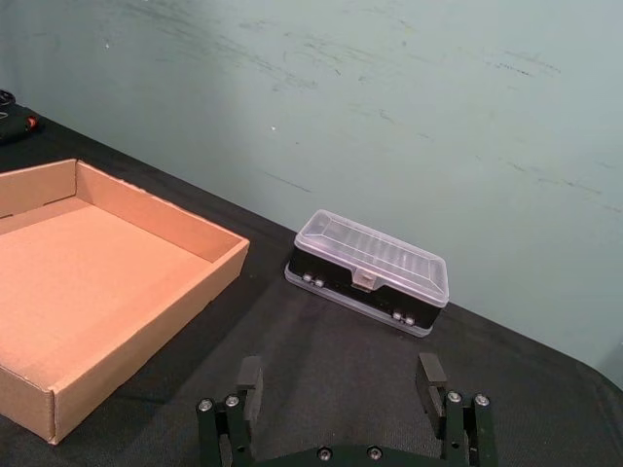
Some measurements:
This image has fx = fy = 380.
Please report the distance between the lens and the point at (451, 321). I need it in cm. approx. 41.7 cm
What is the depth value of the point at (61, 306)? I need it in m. approx. 0.268 m
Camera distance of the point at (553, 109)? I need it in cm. approx. 56.7 cm
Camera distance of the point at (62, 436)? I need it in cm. approx. 19.6 cm
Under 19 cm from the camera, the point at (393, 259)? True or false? false
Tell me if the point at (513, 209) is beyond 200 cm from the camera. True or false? false
